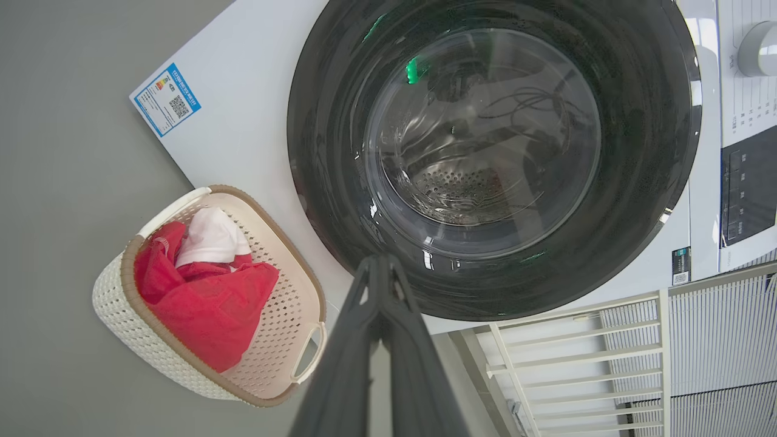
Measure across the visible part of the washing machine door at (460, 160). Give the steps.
True span: about 45.0 cm
Edges: (291, 160), (692, 160)
Apparent span = 692 - 291 = 401 px
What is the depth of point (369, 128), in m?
0.393
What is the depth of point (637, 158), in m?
0.309
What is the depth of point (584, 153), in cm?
34.1
